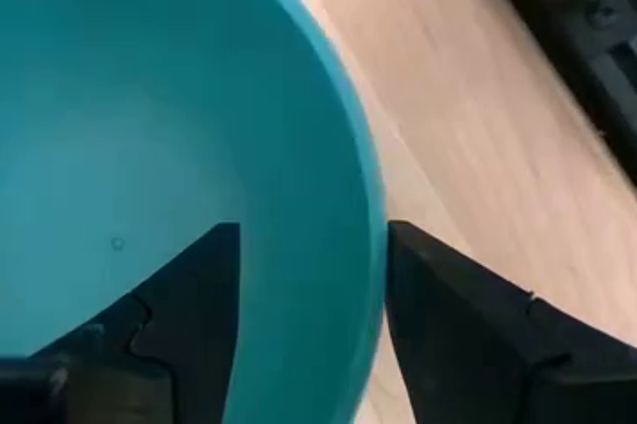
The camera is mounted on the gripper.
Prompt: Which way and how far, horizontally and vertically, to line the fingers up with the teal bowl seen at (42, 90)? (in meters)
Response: 0.072 m left and 0.016 m up

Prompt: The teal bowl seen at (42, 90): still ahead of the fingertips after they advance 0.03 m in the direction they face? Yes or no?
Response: Yes

